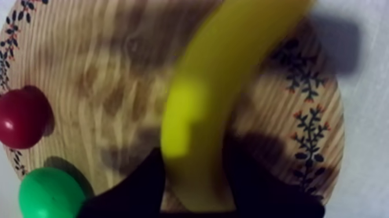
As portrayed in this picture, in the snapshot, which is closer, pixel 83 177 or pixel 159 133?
pixel 159 133

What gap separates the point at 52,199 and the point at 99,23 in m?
0.140

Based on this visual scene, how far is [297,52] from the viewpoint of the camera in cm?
11.2

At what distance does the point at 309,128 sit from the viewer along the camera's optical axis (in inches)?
4.96

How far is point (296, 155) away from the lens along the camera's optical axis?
13.4 cm

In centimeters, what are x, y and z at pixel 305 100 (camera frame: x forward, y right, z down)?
(12.2, 6.6, -0.6)

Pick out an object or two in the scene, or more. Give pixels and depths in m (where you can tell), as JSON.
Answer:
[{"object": "round wooden board", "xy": [116, 70], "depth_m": 0.147}, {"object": "green pear", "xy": [48, 193], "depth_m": 0.144}, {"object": "small red fruit", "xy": [20, 119], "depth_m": 0.133}, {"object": "yellow banana", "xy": [214, 98]}]

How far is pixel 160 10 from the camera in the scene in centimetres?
12.5

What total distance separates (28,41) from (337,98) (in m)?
0.236

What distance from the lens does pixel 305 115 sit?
12.4cm

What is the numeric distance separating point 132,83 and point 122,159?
0.207 ft

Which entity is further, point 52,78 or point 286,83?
point 52,78

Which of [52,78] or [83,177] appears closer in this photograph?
[52,78]

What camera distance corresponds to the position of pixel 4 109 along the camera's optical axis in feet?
0.410

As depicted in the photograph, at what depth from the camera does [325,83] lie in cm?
11.5

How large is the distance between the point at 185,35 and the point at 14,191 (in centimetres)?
32.5

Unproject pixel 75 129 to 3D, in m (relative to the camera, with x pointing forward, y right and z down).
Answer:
(0.171, -0.101, 0.017)

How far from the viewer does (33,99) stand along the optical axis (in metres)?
0.147
